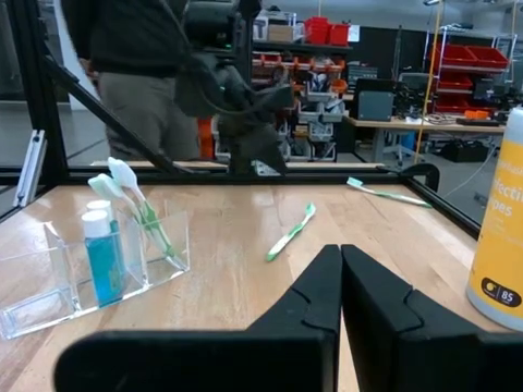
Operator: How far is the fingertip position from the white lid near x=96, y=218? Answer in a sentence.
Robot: Distance is 30.3 cm.
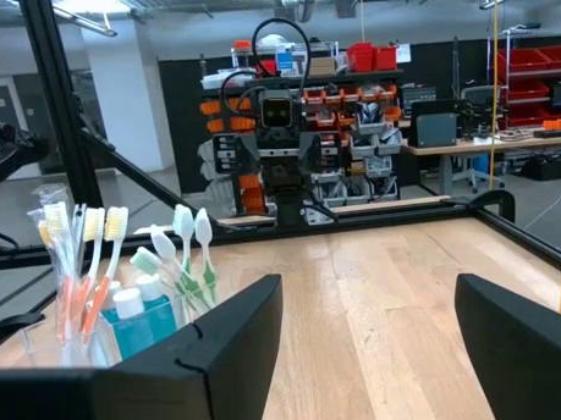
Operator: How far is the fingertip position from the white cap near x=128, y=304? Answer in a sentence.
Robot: Distance is 31.0 cm.
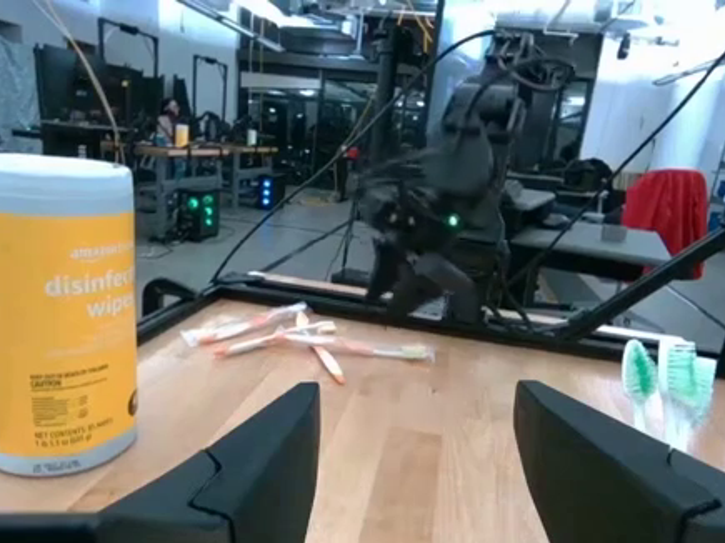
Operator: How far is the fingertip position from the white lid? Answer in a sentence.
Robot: Distance is 31.3 cm.
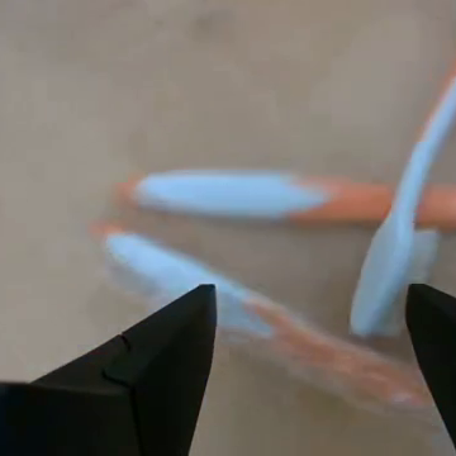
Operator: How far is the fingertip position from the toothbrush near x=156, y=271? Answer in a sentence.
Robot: Distance is 4.9 cm.
